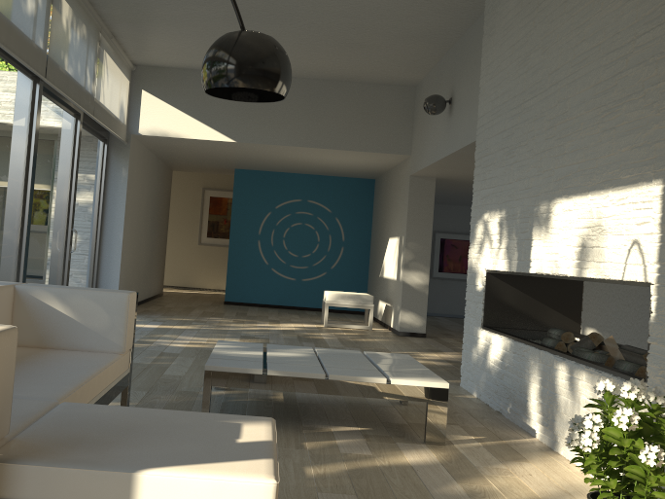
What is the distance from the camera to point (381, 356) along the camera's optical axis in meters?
5.35

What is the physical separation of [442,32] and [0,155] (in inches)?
168

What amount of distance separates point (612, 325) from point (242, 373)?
5827 millimetres

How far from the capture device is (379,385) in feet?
14.3

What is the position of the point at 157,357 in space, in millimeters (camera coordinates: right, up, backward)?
(-1379, -848, -6730)

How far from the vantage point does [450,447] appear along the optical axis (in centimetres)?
433

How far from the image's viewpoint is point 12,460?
196 cm

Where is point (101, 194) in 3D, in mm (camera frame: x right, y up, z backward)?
(-2778, 665, -10193)

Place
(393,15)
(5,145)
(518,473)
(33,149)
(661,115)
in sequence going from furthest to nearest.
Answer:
1. (393,15)
2. (33,149)
3. (5,145)
4. (518,473)
5. (661,115)

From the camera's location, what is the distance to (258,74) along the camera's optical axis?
252 centimetres

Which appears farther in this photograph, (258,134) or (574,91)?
(258,134)

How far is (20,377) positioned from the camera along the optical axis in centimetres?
305

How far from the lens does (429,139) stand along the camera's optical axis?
946cm

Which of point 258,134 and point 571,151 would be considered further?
point 258,134

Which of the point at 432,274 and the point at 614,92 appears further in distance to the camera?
the point at 432,274

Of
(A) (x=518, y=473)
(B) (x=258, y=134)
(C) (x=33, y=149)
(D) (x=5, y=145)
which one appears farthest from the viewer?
(B) (x=258, y=134)

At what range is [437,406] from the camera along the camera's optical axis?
4.37 meters

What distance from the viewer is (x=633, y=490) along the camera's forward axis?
9.46ft

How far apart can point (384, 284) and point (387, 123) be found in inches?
101

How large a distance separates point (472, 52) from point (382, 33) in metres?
1.00

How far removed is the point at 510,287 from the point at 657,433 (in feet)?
10.5

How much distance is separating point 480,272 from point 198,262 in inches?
473

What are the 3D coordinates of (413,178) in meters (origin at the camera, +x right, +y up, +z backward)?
(0.99, 0.87, -10.59)
